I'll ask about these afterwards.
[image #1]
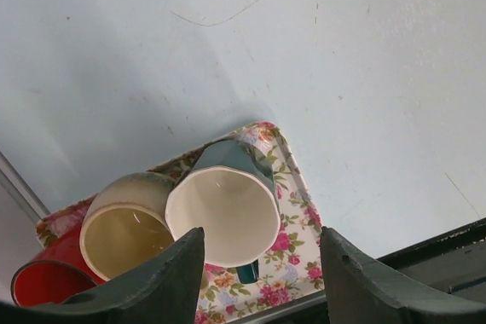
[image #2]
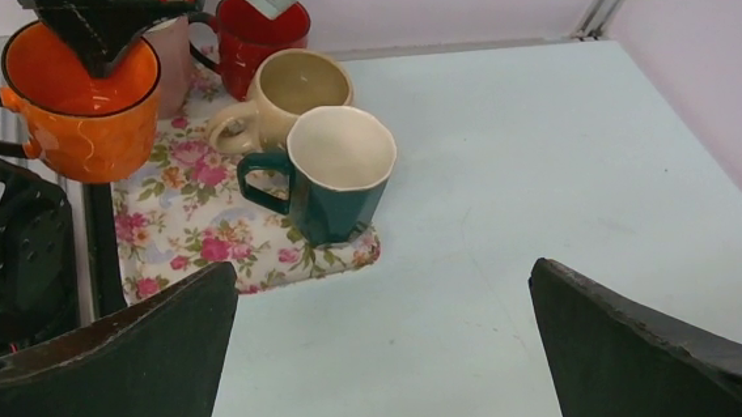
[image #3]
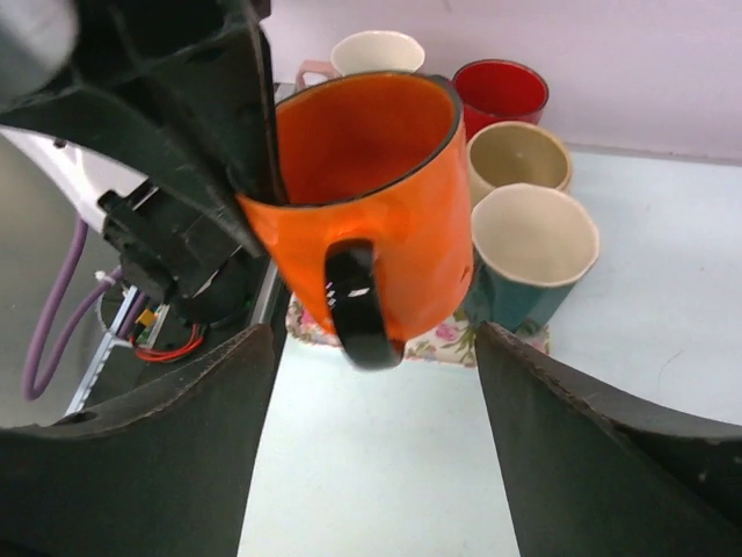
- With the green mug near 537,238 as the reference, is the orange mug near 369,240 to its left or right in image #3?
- left
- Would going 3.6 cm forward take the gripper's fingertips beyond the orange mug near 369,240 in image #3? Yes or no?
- yes
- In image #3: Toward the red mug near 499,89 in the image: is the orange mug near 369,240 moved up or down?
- up
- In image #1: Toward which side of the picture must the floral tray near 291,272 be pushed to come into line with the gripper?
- left
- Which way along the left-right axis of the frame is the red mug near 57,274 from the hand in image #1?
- left
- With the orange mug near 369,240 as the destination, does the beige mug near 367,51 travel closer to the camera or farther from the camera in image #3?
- closer
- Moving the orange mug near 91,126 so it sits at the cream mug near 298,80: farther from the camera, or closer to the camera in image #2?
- farther
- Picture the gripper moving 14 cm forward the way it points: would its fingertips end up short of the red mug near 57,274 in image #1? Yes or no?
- no
